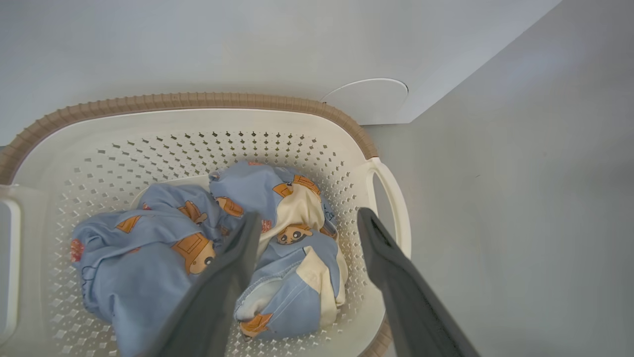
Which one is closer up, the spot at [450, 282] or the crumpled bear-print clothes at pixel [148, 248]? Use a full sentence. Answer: Between the spot at [450, 282] and the crumpled bear-print clothes at pixel [148, 248], the lens is nearest to the crumpled bear-print clothes at pixel [148, 248].
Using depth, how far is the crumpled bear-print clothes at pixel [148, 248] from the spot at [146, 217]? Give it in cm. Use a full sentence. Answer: The distance of the crumpled bear-print clothes at pixel [148, 248] from the spot at [146, 217] is about 3.7 centimetres.
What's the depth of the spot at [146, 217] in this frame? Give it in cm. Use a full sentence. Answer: From the viewpoint of this photo, the spot at [146, 217] is 22.7 centimetres away.
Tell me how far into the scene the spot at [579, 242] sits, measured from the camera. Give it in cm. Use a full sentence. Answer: The estimated depth of the spot at [579, 242] from the camera is 41.7 centimetres.
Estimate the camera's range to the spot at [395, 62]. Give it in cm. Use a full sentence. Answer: Measured from the camera, the spot at [395, 62] is 21.3 centimetres away.
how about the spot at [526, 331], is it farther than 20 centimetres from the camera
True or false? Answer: True.
